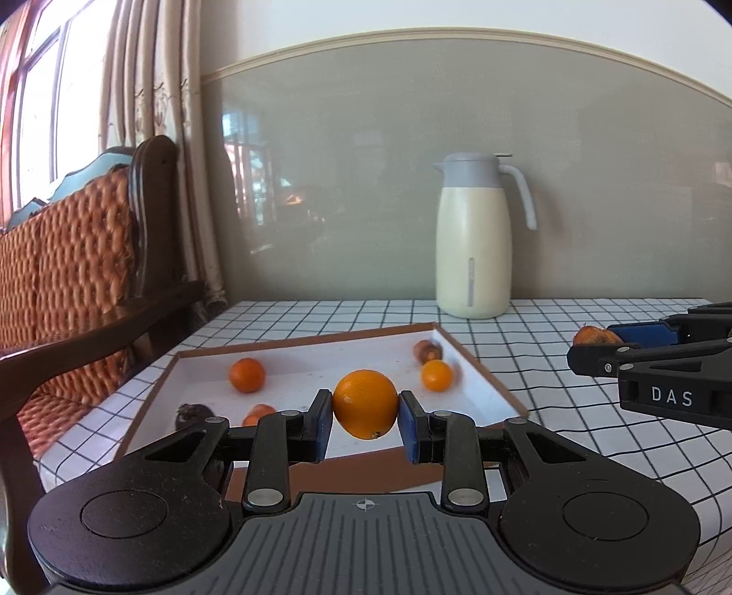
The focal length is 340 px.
(1) Which is nearer to us in this shot, the mandarin at <247, 375> or the cream thermos jug at <474, 238>? Format: JSON
Solution: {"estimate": "mandarin"}
(2) For my depth test, please say which of pixel <368, 486> and the wooden wicker-backed bench at <83, 256> is the farther object. Format: JSON
Solution: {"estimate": "wooden wicker-backed bench at <83, 256>"}
(3) Out of pixel <381, 386> and pixel <459, 228>, which one is the farther away? Format: JSON
Solution: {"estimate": "pixel <459, 228>"}
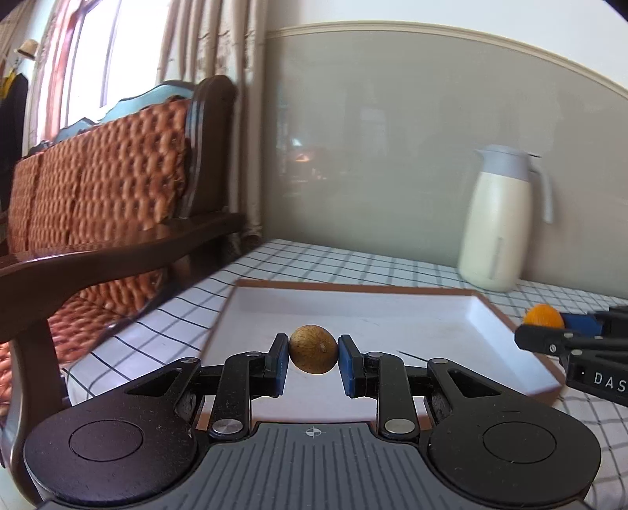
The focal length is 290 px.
(4) Which is nearer to us in this shot, the white tray at <392, 314> or the round brown-green fruit at <313, 350>? Format: JSON
Solution: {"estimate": "round brown-green fruit"}
(5) For my depth test, please say which of pixel <266, 347> and pixel <357, 182> is the farther object. Format: JSON
Solution: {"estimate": "pixel <357, 182>"}
(6) Out of pixel <399, 88> and pixel <437, 384>, which one is the farther away? Format: JSON
Solution: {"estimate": "pixel <399, 88>"}
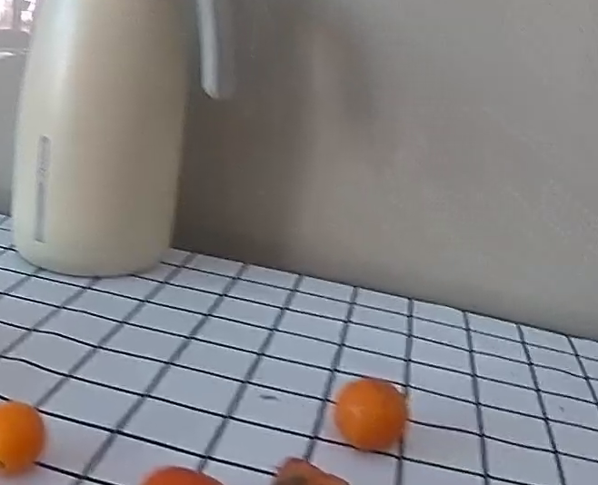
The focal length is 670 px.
(7) Which is nearer to us in this shot, pixel <473, 188> or the jug at <98, 108>? Format: JSON
Solution: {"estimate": "jug at <98, 108>"}
(8) For my depth test, please say which of pixel <311, 95> and pixel <502, 477> is the farther object. Format: JSON
Solution: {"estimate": "pixel <311, 95>"}
(9) Out of pixel <590, 175> and pixel <99, 103>, which one is the farther away? Format: JSON
Solution: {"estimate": "pixel <590, 175>"}
